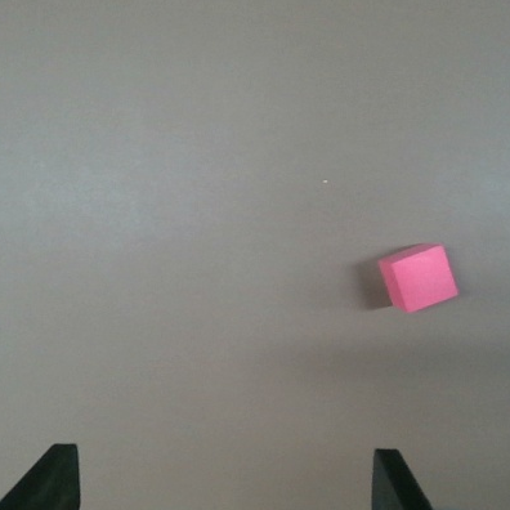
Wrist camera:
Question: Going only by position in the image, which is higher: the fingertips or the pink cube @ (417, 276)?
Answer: the pink cube @ (417, 276)

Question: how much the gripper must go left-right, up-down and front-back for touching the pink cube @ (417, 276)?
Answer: right: 18.5 cm / up: 4.2 cm / forward: 38.6 cm

